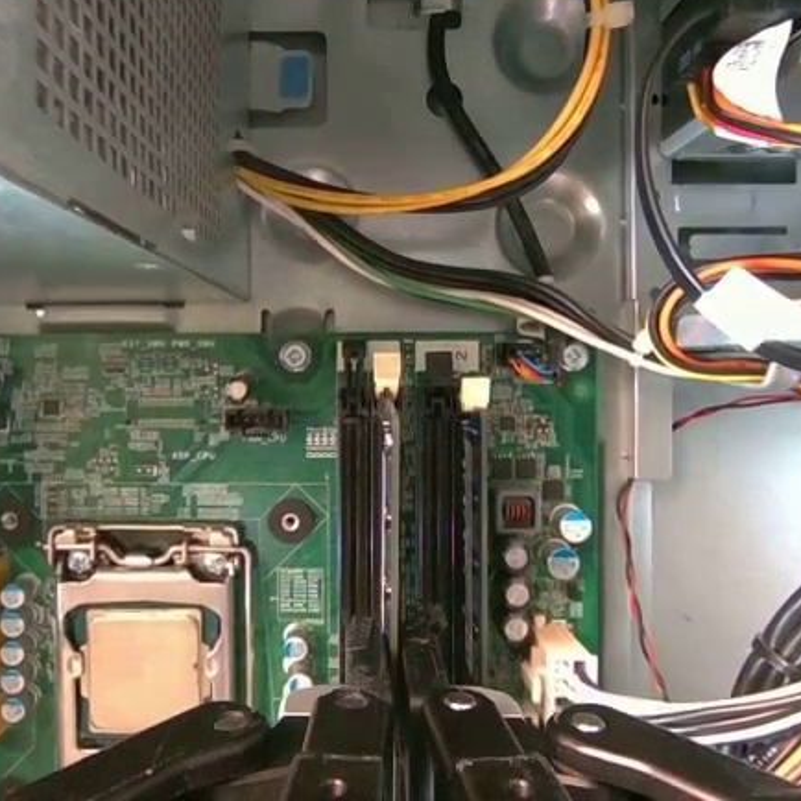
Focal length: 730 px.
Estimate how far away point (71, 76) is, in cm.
7.9
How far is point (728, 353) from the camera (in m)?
0.17
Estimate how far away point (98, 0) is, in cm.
8.7
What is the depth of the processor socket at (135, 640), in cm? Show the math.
Actual size ≈ 5.0 cm
Edges: (57, 645), (252, 635)
Size in the image = √((252 - 57)² + (645 - 635)²) = 195 px
Depth = focal length × actual size / size in the image = 730 × 5.0 / 195 = 18.7 cm
